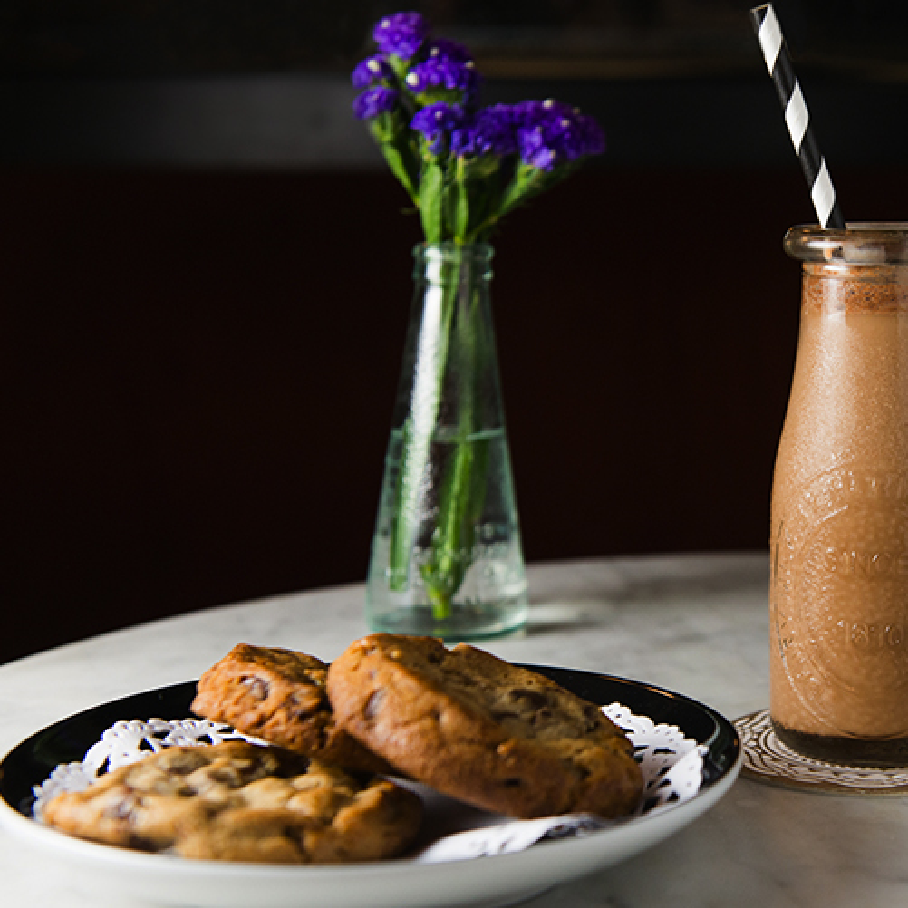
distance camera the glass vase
~86.2cm.
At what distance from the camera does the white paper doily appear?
~59.2cm.
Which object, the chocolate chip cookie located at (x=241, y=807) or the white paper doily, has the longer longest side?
The white paper doily.
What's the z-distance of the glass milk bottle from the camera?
~65.4cm.
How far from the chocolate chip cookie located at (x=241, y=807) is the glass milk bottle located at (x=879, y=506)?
~20.8cm.
